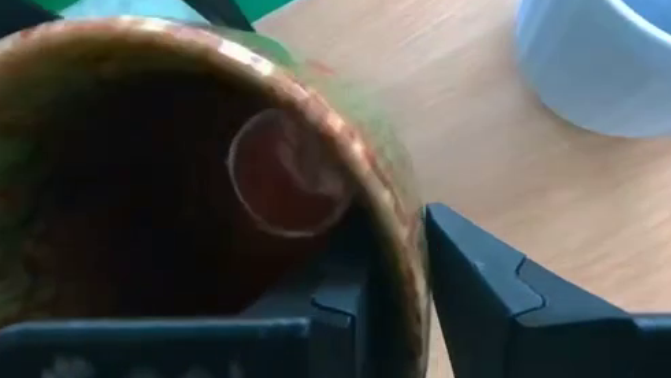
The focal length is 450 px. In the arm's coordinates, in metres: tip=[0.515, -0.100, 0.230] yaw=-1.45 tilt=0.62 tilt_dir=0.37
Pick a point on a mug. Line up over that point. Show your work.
Mug: at (664, 10)
Spot straight below the gripper: (413, 222)
Error right in the picture ≈ 0.097 m
Error up in the picture ≈ 0.089 m
Picture right, in the arm's axes = (cos(yaw), sin(yaw)) = (cos(-1.45), sin(-1.45)) = (0.121, -0.993)
Picture up, in the arm's axes = (-sin(yaw), cos(yaw)) = (0.993, 0.121)
Move = error right * picture right + error up * picture up = 0.097 * (0.121, -0.993) + 0.089 * (0.993, 0.121) = (0.100, -0.086) m
Goal = tip + move = (0.515, -0.100) + (0.100, -0.086) = (0.615, -0.186) m
Distance to move = sqrt(0.100^2 + (-0.086)^2) = 0.132 m
Lined up before moving (within 0.02 m)? 0.132 >= 0.02, so no
